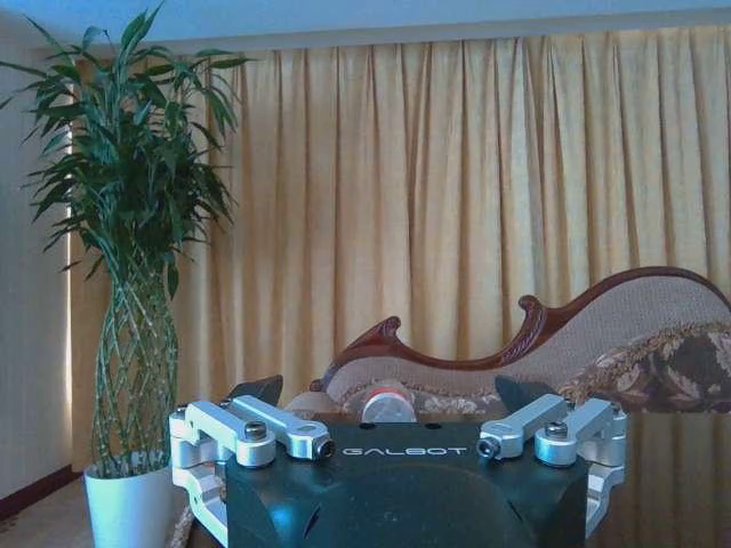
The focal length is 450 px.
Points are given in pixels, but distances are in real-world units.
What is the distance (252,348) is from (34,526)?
120.3 cm

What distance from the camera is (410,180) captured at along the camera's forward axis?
7.907ft

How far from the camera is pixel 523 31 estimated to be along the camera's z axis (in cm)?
234.4

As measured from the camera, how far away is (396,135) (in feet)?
7.906

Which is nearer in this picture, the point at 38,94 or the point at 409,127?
the point at 38,94

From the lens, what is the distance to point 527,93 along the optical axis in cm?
236.9

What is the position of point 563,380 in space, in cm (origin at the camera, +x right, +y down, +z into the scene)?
(73.8, 37.7, 168.3)

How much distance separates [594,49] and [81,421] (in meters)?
3.454

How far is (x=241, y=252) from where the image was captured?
2443 mm

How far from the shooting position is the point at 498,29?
2.317 metres

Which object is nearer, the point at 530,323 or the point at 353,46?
the point at 530,323

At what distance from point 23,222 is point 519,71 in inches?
104.10

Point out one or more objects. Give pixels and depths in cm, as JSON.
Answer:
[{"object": "bottle", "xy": [388, 402], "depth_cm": 53.6}]

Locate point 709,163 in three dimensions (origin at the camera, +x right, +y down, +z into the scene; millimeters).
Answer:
(1787, -610, 2326)

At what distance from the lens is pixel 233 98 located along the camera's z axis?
97.29 inches

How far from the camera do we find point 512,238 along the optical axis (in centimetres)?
234.3

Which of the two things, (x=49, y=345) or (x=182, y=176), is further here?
(x=49, y=345)

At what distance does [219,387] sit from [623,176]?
7.948 feet
